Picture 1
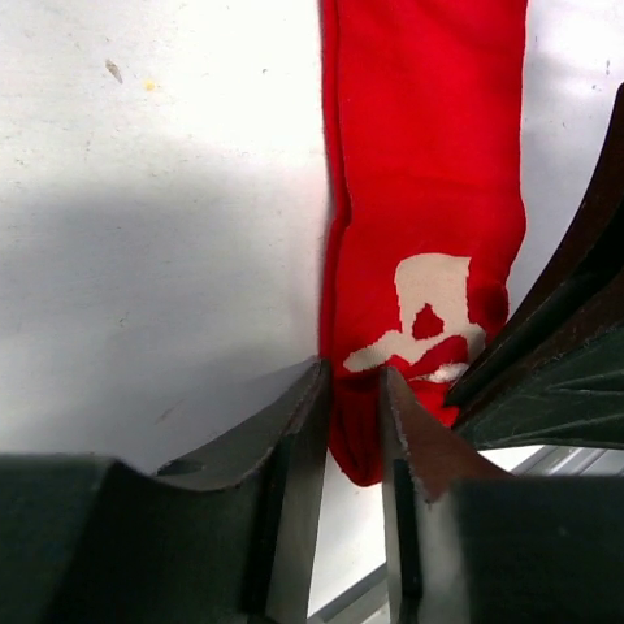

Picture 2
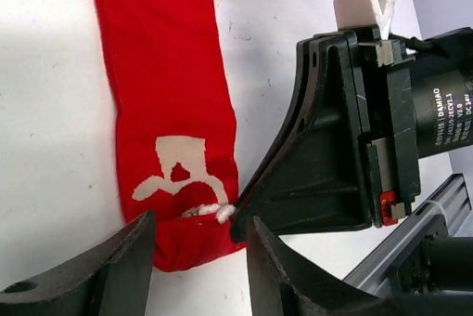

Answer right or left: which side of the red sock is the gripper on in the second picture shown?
right
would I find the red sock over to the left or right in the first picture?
right
